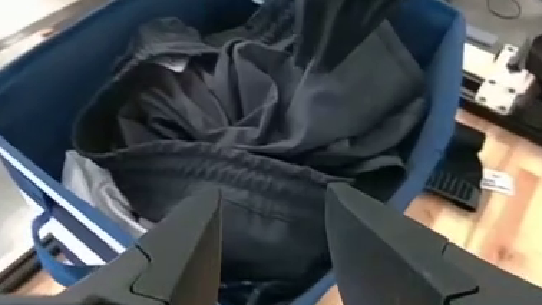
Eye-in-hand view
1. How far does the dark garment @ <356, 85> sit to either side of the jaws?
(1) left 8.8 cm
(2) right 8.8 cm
(2)
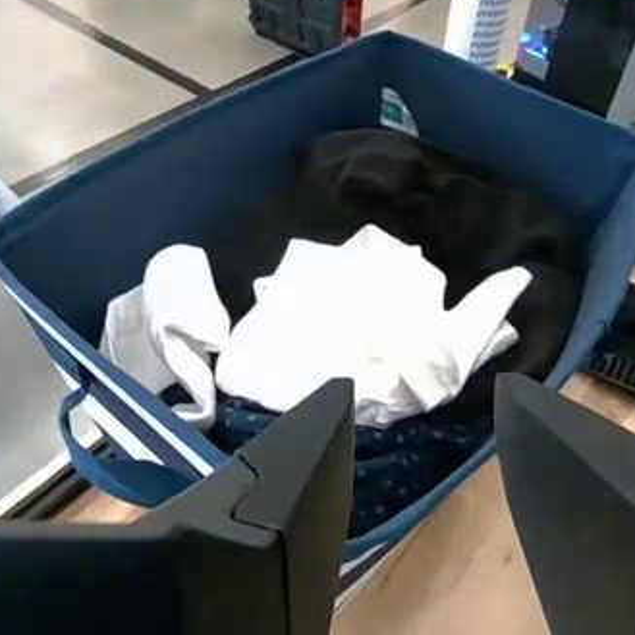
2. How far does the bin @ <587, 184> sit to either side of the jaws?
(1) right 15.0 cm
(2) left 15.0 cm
(1)
